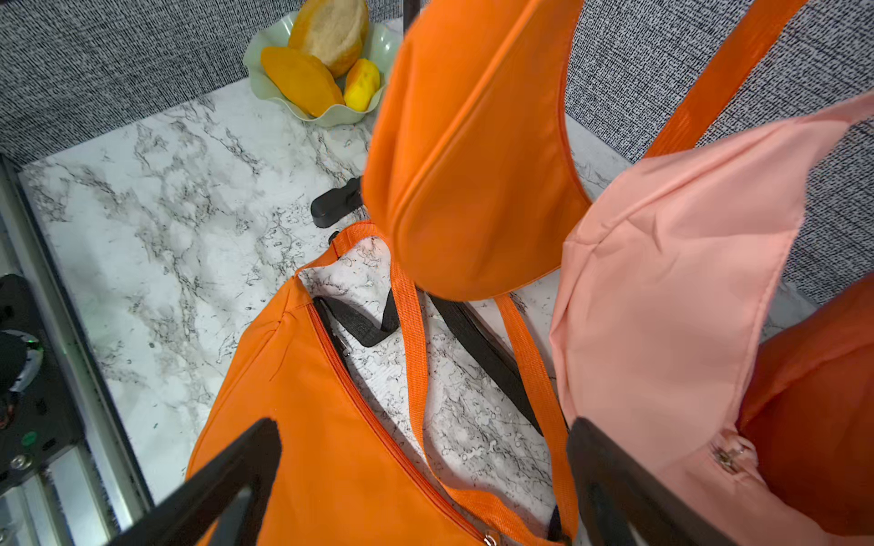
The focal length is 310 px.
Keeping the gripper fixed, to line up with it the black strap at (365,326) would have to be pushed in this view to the right.
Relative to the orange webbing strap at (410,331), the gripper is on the right.
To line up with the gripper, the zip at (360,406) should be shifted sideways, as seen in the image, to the right.
